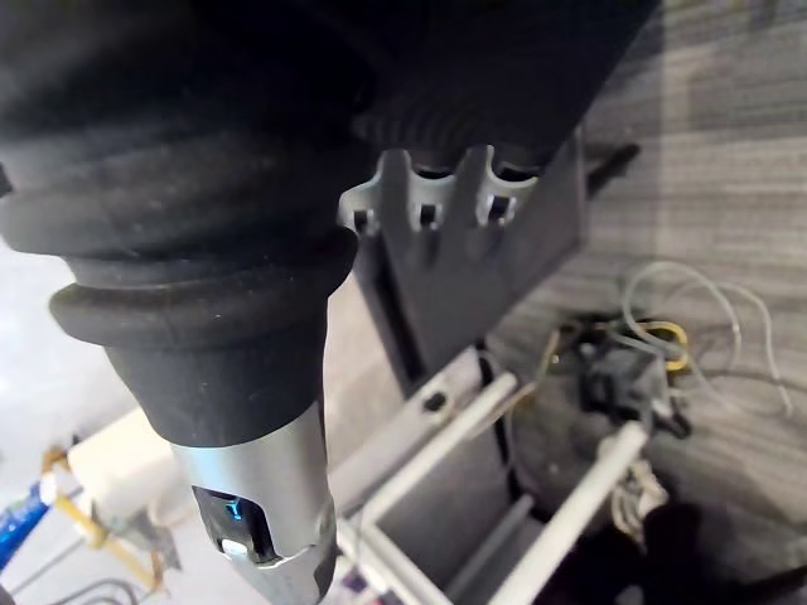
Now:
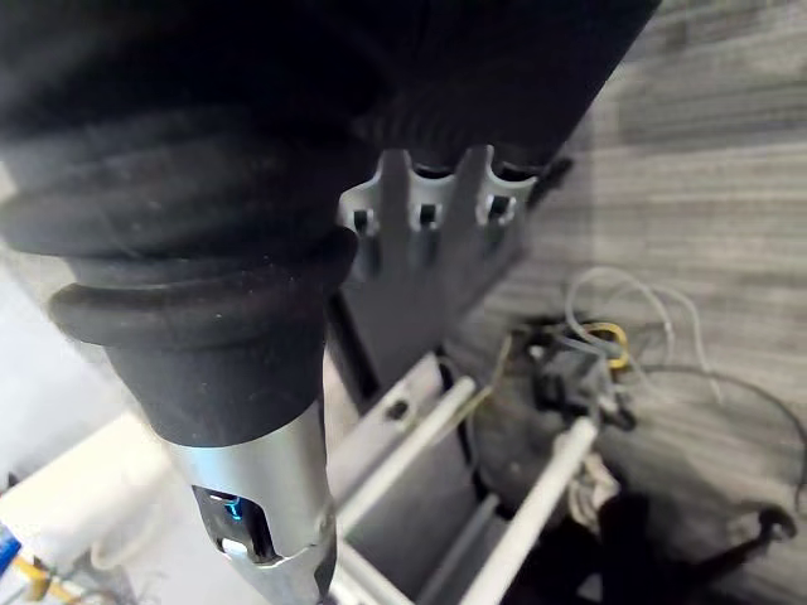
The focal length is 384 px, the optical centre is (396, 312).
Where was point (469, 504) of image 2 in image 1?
[502, 503]
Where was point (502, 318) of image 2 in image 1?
[551, 312]
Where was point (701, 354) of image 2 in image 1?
[771, 360]
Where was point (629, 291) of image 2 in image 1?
[694, 289]
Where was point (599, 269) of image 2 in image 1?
[661, 263]
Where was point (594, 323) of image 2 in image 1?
[652, 321]
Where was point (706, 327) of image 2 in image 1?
[778, 330]
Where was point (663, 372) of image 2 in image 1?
[727, 377]
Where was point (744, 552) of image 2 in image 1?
[802, 576]
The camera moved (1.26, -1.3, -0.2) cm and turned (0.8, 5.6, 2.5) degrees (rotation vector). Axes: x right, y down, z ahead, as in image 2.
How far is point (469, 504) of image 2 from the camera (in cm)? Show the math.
Same point in image 1: (502, 503)
Lens distortion: small
Corrected for the turn = (502, 503) rotated by (-0.8, -5.6, -2.5) degrees = (471, 501)
Parallax in y = 501 - 504 = -3 px, too small to triangulate
Depth by eye ~ 154.2 cm
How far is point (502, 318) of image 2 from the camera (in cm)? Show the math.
Same point in image 1: (551, 312)
Lens distortion: small
Corrected for the turn = (551, 312) rotated by (-0.8, -5.6, -2.5) degrees = (509, 312)
Parallax in x = 509 - 502 = 7 px, too small to triangulate
Depth by eye ~ 102.0 cm
